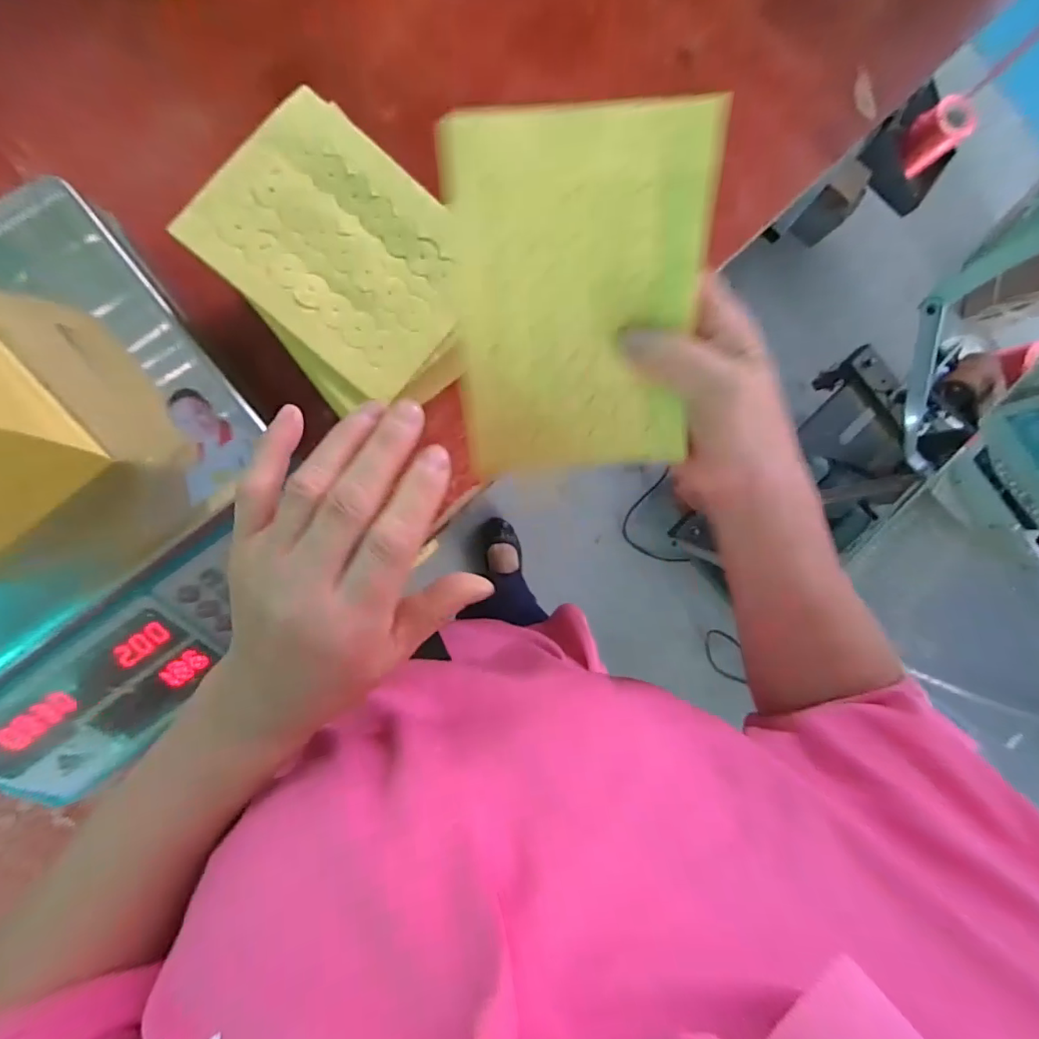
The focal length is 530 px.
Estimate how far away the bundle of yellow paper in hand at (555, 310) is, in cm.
26.1
